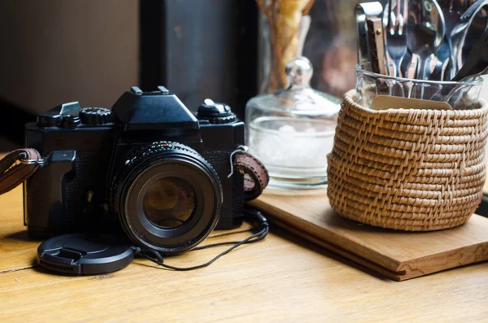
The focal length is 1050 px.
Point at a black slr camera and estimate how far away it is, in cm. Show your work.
Location: (136, 171)
Endpoints: (25, 182), (238, 172)
Size in pixels = √((238 - 25)² + (182 - 172)²) = 213 px
True size ≈ 12.9 cm
Distance = focal length × true size / size in pixels = 1050 × 12.9 / 213 = 63.6 cm
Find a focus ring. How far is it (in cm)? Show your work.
Location: (150, 162)
Endpoints: (111, 189), (221, 191)
Size in pixels = √((221 - 111)² + (191 - 189)²) = 110 px
True size ≈ 6.5 cm
Distance = focal length × true size / size in pixels = 1050 × 6.5 / 110 = 62.0 cm
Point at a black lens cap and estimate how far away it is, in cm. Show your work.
Location: (84, 254)
Endpoints: (37, 254), (133, 255)
Size in pixels = √((133 - 37)² + (255 - 254)²) = 96 px
True size ≈ 5.6 cm
Distance = focal length × true size / size in pixels = 1050 × 5.6 / 96 = 61.2 cm
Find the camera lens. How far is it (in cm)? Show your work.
Location: (167, 198)
Endpoints: (132, 154), (201, 240)
Size in pixels = √((201 - 132)² + (240 - 154)²) = 110 px
True size ≈ 6.6 cm
Distance = focal length × true size / size in pixels = 1050 × 6.6 / 110 = 63.0 cm
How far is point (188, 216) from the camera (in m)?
0.638
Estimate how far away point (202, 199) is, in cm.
63.2
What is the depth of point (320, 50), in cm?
91.8
